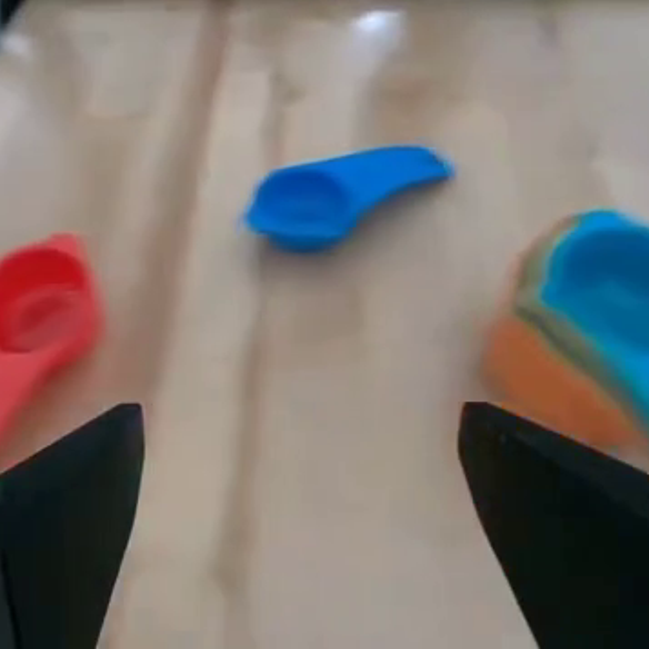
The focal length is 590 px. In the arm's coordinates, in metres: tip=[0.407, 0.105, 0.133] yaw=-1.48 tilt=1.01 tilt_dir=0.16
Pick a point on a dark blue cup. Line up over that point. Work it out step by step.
Dark blue cup: pixel (337, 195)
Going straight down, the gripper lands at: (305, 597)
Error right in the image ~ 0.027 m
Error up in the image ~ 0.191 m
Image right, in the arm's axes = (cos(yaw), sin(yaw)) = (cos(-1.48), sin(-1.48)) = (0.091, -0.996)
Image up, in the arm's axes = (-sin(yaw), cos(yaw)) = (0.996, 0.091)
Move = error right * image right + error up * image up = 0.027 * (0.091, -0.996) + 0.191 * (0.996, 0.091) = (0.193, -0.010) m
New position = tip + move = (0.407, 0.105) + (0.193, -0.010) = (0.600, 0.095) m
Distance to move = sqrt(0.193**2 + (-0.010)**2) = 0.193 m
Lined up before moving (within 0.02 m)? 0.193 >= 0.02, so no
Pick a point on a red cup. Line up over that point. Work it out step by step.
Red cup: pixel (15, 349)
Going straight down, the gripper lands at: (305, 597)
Error right in the image ~ -0.126 m
Error up in the image ~ 0.102 m
Image right, in the arm's axes = (cos(yaw), sin(yaw)) = (cos(-1.48), sin(-1.48)) = (0.091, -0.996)
Image up, in the arm's axes = (-sin(yaw), cos(yaw)) = (0.996, 0.091)
Move = error right * image right + error up * image up = -0.126 * (0.091, -0.996) + 0.102 * (0.996, 0.091) = (0.090, 0.135) m
New position = tip + move = (0.407, 0.105) + (0.090, 0.135) = (0.497, 0.240) m
Distance to move = sqrt(0.090**2 + 0.135**2) = 0.162 m
Lined up before moving (within 0.02 m)? 0.162 >= 0.02, so no
